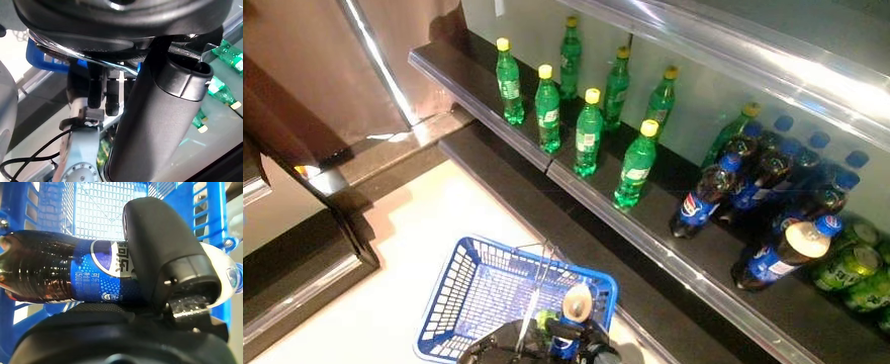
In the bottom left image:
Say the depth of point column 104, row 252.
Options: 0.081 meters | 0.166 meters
0.081 meters
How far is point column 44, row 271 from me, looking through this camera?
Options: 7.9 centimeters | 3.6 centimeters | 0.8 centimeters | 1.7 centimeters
7.9 centimeters
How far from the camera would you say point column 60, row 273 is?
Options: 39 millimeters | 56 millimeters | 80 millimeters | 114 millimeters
80 millimeters
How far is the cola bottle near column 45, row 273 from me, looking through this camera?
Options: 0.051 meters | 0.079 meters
0.079 meters
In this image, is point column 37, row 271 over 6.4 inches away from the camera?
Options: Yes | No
No
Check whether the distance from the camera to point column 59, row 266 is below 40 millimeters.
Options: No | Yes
No
